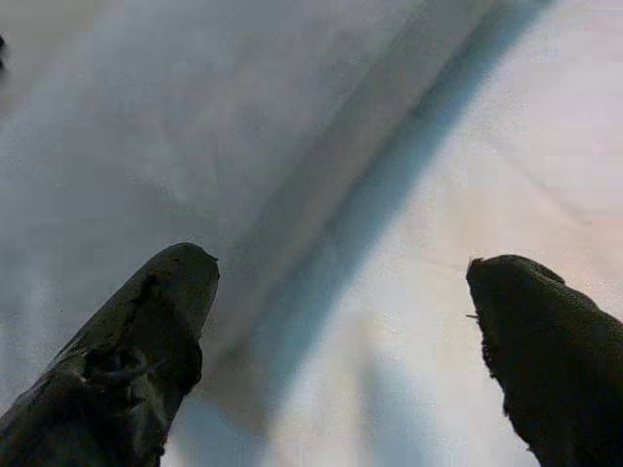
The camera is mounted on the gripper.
### In the actual world, the surface at (151, 449) is how far from the surface at (537, 375) (centimetres)? Use a full sentence.
The direct distance between the surface at (151, 449) and the surface at (537, 375) works out to 7.0 centimetres.

### How far from the camera would you say the surface at (549, 272) is (centimetres)? Use a full sentence.
Along the camera's viewing axis, the surface at (549, 272) is 8.6 centimetres out.

### distance camera the surface at (115, 434)
Answer in centimetres. Use a full sentence.
The camera's distance to the surface at (115, 434) comes out to 5.9 centimetres.

### Camera-to-surface at (574, 326) range (centimetres)? Use a full sentence.
The distance from the camera to the surface at (574, 326) is 6.8 centimetres.

### How far does the surface at (115, 434) sit from the surface at (179, 364) (centimetres)? Reply in plain English.
Straight-line distance, the surface at (179, 364) to the surface at (115, 434): 1.7 centimetres.

### What is the true 3D distance from the surface at (574, 326) to the surface at (549, 272) (centimetres)? Use a full sentence.
Between the surface at (574, 326) and the surface at (549, 272), the distance is 2.1 centimetres.

### Would you say the surface at (538, 356) lies more than 10 centimetres from where the camera is?
No.

